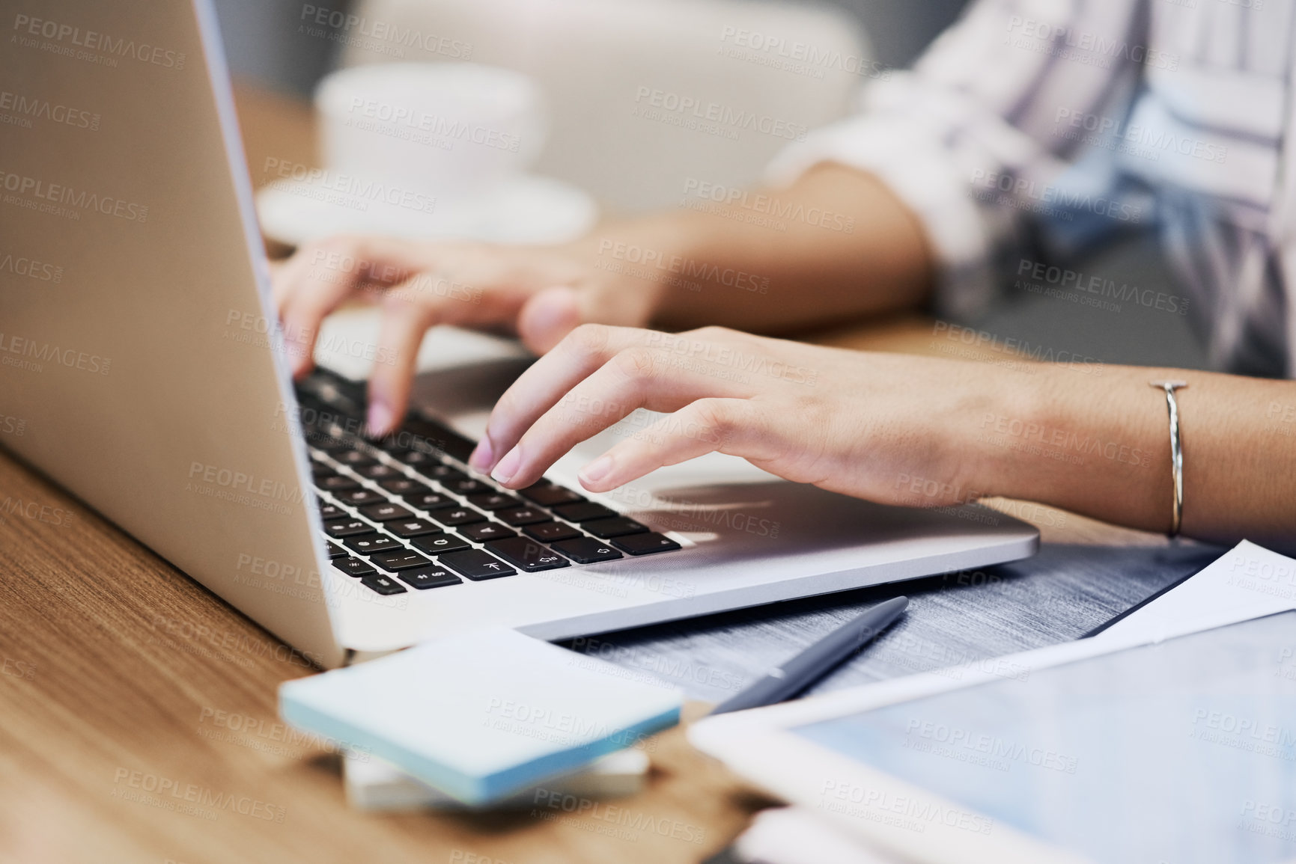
**Which is further off, the laptop keyboard near x=442, y=506 or the white notepad near x=481, y=710?**
As for the laptop keyboard near x=442, y=506 and the white notepad near x=481, y=710, the farther away is the laptop keyboard.

**Figure out whether the gold bangle bracelet near x=1175, y=449 or the black keyboard key near x=528, y=555 is nearer the camera.**
Checking the black keyboard key near x=528, y=555 against the gold bangle bracelet near x=1175, y=449, the one with less depth is the black keyboard key.

